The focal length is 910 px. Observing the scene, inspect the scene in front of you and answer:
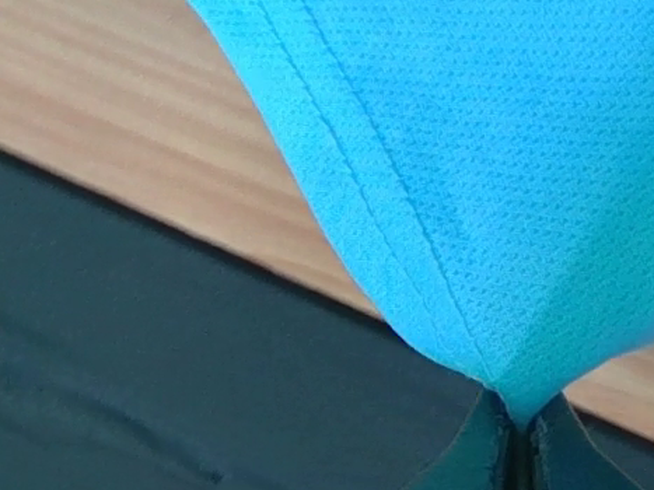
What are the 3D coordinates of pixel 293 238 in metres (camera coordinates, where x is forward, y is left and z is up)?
(0.186, 0.006, 0.001)

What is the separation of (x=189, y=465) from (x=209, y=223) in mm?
68

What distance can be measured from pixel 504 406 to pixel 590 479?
3.1 centimetres

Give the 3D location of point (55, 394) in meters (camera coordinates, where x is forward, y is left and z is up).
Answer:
(0.227, 0.061, -0.035)

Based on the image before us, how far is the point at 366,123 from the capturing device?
15.7cm

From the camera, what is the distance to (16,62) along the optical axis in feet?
0.606

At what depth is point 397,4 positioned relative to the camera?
15.0 cm

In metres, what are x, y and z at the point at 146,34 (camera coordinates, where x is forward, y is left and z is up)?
(0.173, 0.031, 0.037)

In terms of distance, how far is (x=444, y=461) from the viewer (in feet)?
0.331

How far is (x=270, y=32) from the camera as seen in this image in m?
0.159

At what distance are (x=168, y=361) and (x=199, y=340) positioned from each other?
0.035ft

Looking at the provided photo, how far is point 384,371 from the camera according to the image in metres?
0.195

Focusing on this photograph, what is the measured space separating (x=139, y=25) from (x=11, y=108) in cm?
3.4

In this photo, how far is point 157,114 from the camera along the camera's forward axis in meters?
0.181

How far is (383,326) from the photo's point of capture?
191 millimetres

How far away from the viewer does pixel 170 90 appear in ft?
0.582
